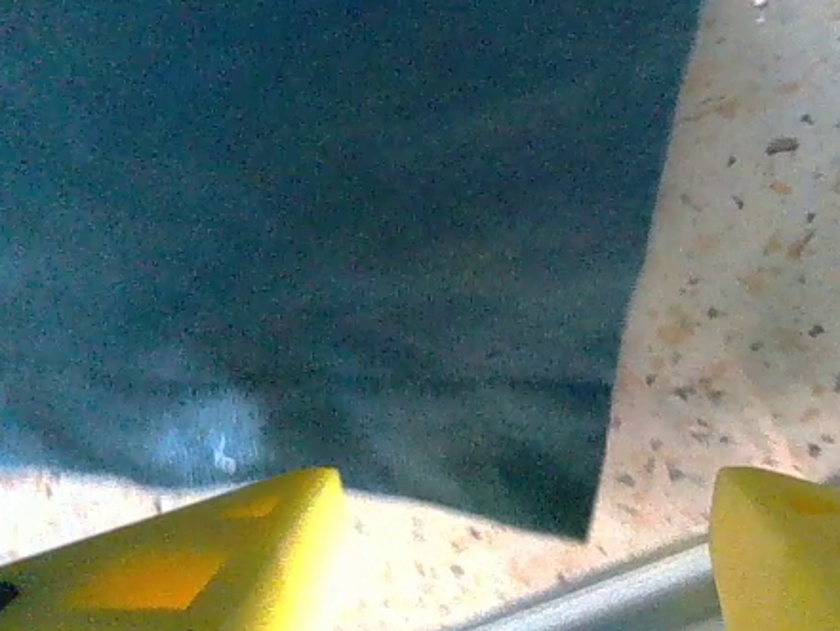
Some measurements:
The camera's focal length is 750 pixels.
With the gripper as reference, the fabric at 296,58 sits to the left.
